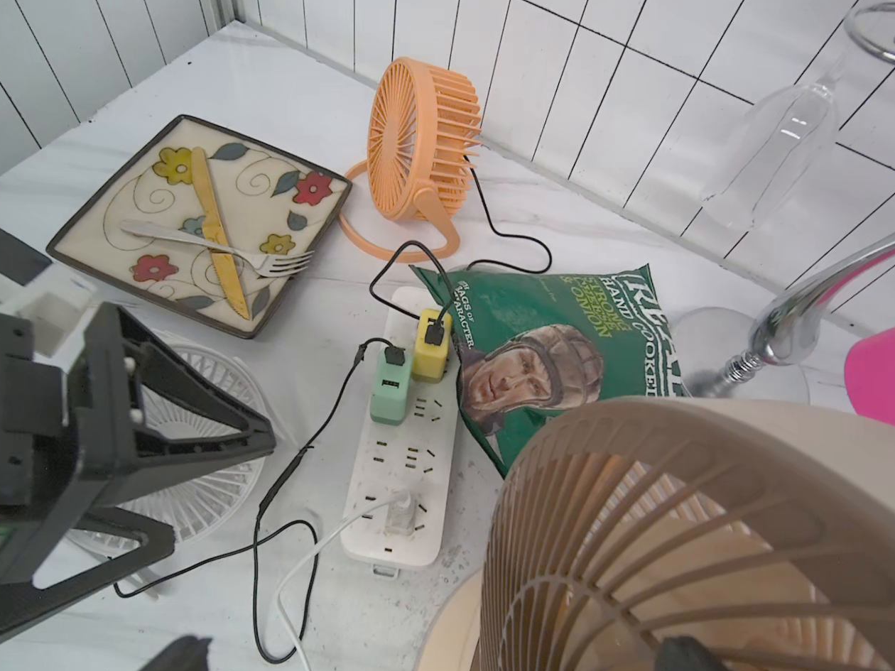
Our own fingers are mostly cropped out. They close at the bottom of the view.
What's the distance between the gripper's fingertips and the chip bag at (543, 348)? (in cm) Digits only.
29.3
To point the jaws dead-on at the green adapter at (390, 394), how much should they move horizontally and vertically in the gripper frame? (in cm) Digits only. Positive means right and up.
(-4.2, -7.1)
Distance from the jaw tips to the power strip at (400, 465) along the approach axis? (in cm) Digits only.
24.5
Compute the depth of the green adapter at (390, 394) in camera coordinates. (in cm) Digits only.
35.0
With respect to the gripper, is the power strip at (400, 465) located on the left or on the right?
left
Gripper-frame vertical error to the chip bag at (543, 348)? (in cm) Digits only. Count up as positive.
-5.0
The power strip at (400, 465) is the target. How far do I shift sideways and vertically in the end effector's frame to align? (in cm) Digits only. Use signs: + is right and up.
(-3.6, -12.7)
